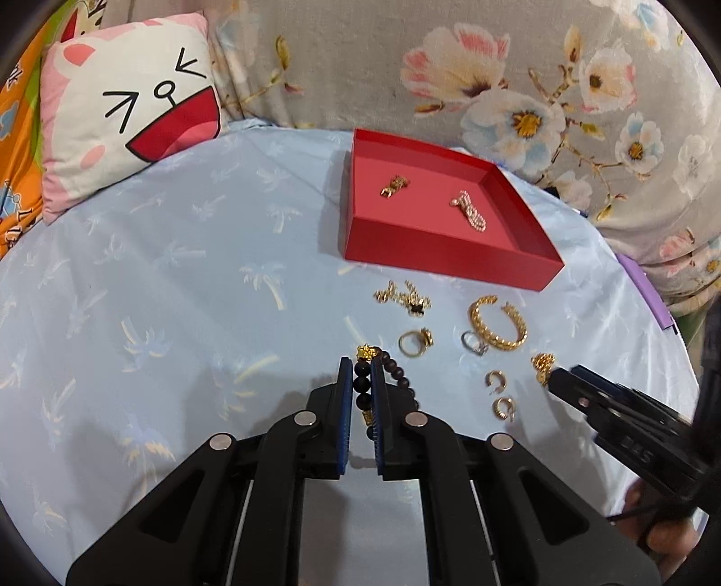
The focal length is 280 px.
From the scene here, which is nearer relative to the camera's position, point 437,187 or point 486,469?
point 486,469

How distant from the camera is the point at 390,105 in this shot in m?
0.429

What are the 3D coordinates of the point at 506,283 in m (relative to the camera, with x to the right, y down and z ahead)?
(0.157, -0.010, 0.270)

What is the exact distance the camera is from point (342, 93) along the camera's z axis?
0.416 metres

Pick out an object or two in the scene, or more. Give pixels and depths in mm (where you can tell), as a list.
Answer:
- cat-face pillow (131,108)
- gold ring (413,344)
- red tray (451,264): 249 mm
- blue cloth (158,293): 173 mm
- dark bead bracelet (363,386)
- floral blanket (518,68)

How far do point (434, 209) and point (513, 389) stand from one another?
0.788ft

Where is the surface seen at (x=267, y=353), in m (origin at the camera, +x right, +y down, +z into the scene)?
(-0.059, 0.039, 0.167)

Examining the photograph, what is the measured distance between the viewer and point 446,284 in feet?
0.830

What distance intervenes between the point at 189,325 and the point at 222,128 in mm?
408

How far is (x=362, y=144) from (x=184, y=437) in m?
0.414

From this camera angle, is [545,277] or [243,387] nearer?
[243,387]

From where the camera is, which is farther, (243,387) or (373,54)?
(373,54)

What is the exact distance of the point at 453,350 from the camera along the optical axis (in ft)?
0.659

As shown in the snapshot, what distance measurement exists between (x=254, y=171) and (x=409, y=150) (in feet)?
0.760

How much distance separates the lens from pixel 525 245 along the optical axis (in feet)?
1.040

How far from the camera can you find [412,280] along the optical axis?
0.246m

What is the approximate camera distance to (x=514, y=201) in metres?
0.341

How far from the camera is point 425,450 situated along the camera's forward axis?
6.2 centimetres
